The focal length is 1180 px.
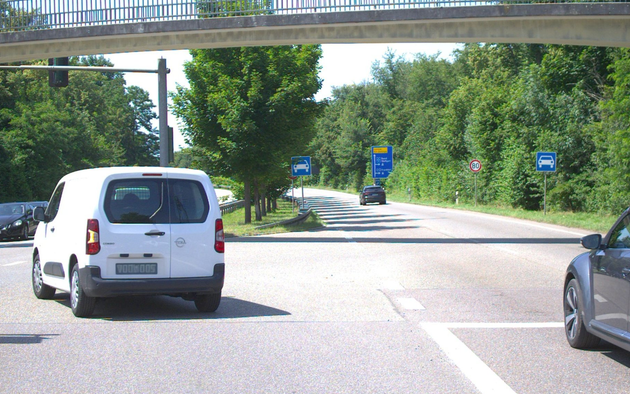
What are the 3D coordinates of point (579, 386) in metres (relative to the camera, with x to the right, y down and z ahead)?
(2.05, 1.45, 9.15)

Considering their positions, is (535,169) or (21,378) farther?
(535,169)

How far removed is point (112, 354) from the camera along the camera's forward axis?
10.9 m

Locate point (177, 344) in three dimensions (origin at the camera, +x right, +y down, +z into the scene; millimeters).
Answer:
(-1360, 1447, 11694)

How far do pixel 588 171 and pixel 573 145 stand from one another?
135 centimetres

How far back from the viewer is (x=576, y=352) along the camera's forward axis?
11240mm

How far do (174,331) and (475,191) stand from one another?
220 feet

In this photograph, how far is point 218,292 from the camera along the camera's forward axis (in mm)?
13780

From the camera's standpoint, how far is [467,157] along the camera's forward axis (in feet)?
261

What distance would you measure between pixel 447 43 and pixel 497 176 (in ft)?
126

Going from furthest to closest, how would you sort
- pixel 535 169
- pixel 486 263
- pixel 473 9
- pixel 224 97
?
pixel 535 169 > pixel 224 97 > pixel 473 9 > pixel 486 263

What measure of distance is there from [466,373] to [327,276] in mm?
11026

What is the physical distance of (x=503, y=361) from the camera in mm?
10717

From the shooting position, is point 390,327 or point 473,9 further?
point 473,9

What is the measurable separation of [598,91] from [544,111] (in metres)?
2.60

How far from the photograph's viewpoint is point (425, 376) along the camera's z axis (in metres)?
9.72

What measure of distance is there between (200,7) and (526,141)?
2507 centimetres

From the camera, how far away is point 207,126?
1769 inches

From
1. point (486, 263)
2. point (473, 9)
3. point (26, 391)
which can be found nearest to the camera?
point (26, 391)

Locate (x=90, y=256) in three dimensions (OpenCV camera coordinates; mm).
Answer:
(-2599, 680, 13657)

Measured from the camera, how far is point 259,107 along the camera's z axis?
4377 cm

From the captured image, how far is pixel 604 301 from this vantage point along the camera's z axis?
1061 centimetres

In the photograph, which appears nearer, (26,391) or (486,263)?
(26,391)
